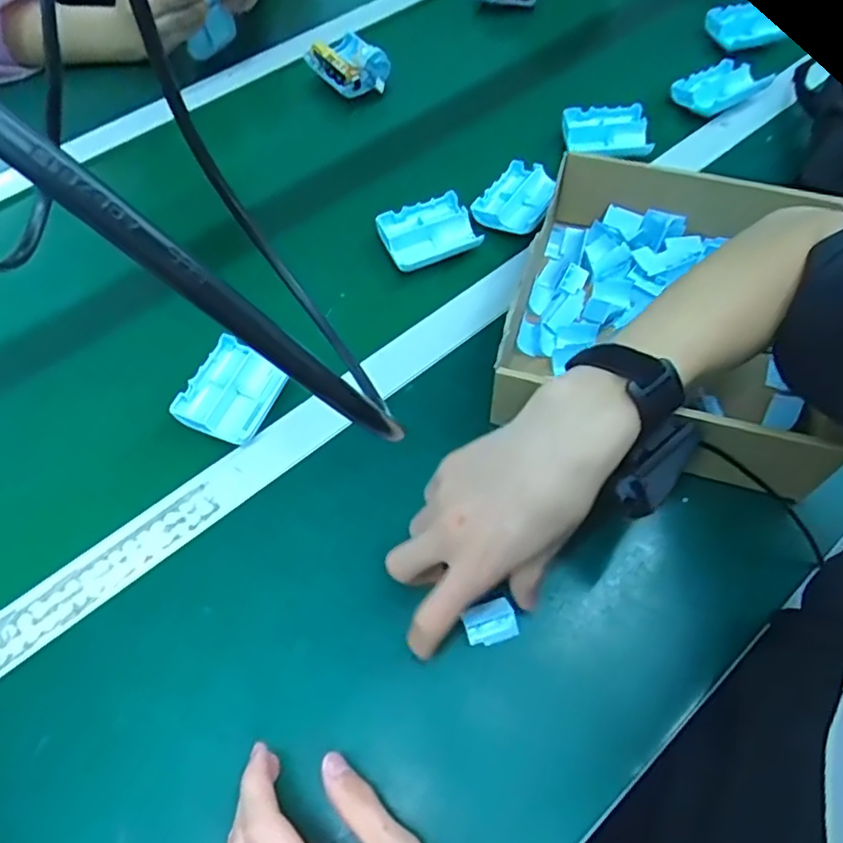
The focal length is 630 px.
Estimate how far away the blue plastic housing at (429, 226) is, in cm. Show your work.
Opposite edges: (384, 246), (469, 214)
Actual size ≈ 8.3 cm
Size in the image = √((469 - 384)² + (246 - 214)²) = 91 px
Distance = focal length · actual size / size in the image = 630 · 8.3 / 91 = 57.5 cm
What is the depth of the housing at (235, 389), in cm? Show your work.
Opposite edges: (256, 352), (196, 431)
Actual size ≈ 7.8 cm
Size in the image = √((256 - 196)² + (431 - 352)²) = 99 px
Distance = focal length · actual size / size in the image = 630 · 7.8 / 99 = 49.6 cm
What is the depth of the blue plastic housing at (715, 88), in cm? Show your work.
Opposite edges: (688, 111), (772, 74)
Actual size ≈ 10.0 cm
Size in the image = √((772 - 688)² + (111 - 74)²) = 92 px
Distance = focal length · actual size / size in the image = 630 · 10.0 / 92 = 68.5 cm
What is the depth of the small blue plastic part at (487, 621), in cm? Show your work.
Opposite edges: (464, 630), (515, 614)
Actual size ≈ 3.4 cm
Size in the image = √((515 - 464)² + (630 - 614)²) = 53 px
Distance = focal length · actual size / size in the image = 630 · 3.4 / 53 = 40.4 cm
